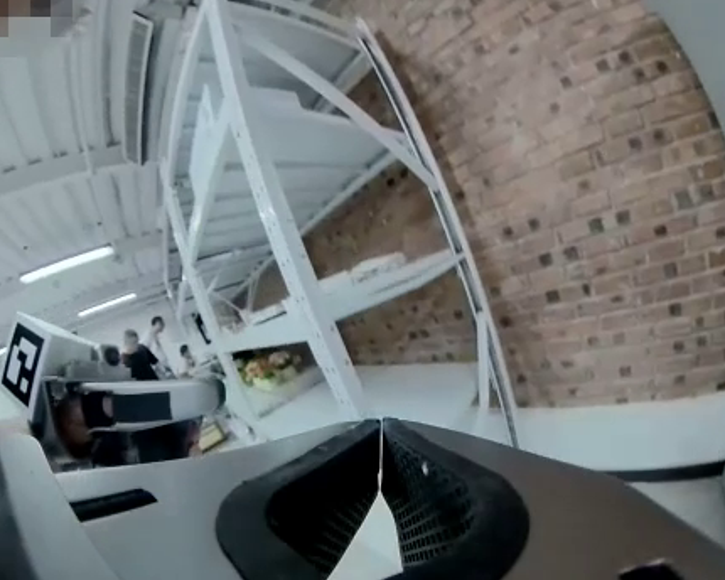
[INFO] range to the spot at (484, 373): 681mm.
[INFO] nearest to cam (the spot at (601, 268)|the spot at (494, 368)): The spot at (601, 268).
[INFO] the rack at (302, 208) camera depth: 1098mm.
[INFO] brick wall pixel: (587, 174)
